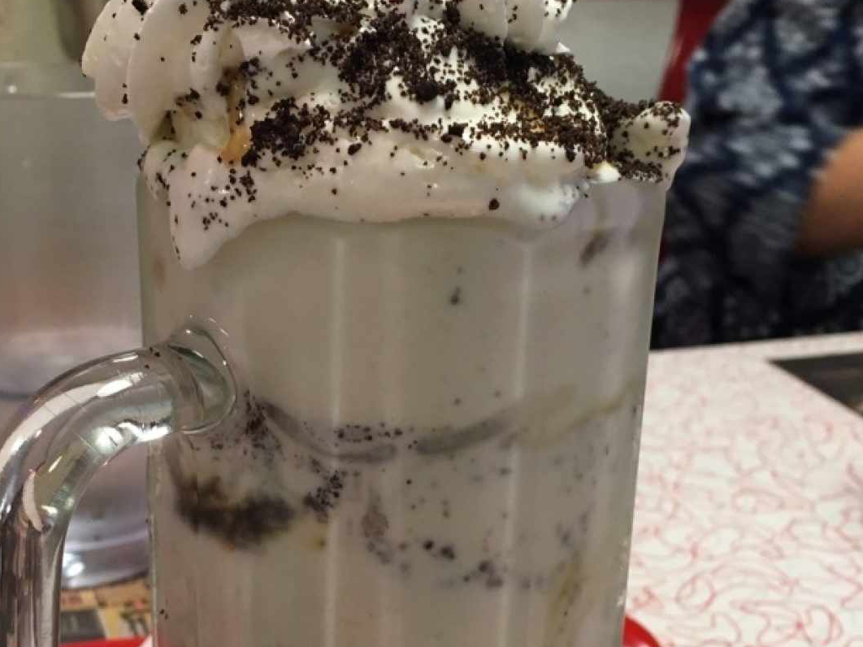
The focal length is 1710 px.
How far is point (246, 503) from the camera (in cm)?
33.5
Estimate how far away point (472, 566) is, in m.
0.333
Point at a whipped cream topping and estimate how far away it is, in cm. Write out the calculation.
Pixel: (362, 90)
Endpoints: (84, 66), (687, 119)
Size in the image = √((687 − 84)² + (119 − 66)²) = 605 px
True size ≈ 11.4 cm
Depth = focal length × true size ÷ size in the image = 1710 × 11.4 ÷ 605 = 32.2 cm
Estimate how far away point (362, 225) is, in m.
0.314
